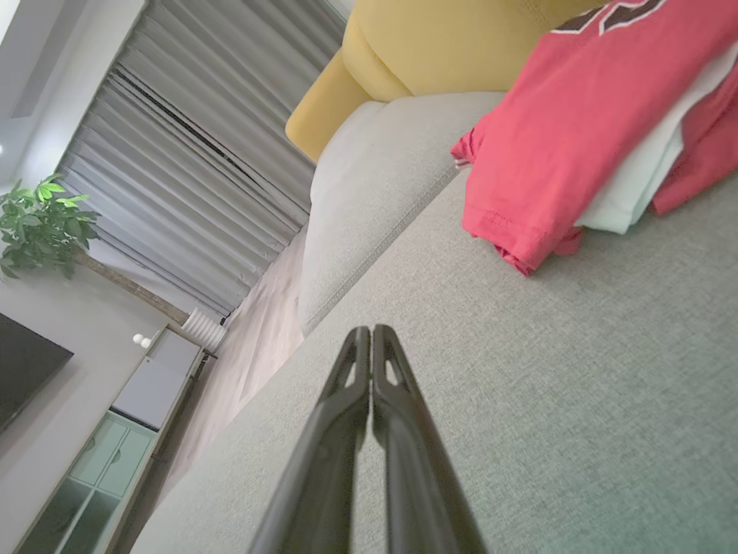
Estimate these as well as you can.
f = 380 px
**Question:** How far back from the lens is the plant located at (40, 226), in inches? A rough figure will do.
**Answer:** Maybe 108 in.

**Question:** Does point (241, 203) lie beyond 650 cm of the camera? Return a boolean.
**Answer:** false

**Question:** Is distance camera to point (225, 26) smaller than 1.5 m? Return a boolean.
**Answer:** false

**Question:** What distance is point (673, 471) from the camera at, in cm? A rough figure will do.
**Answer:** About 12 cm from the camera.

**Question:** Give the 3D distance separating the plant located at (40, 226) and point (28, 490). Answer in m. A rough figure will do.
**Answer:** About 1.88 m, straight-line.

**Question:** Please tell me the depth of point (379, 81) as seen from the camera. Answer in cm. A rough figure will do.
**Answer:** About 172 cm.

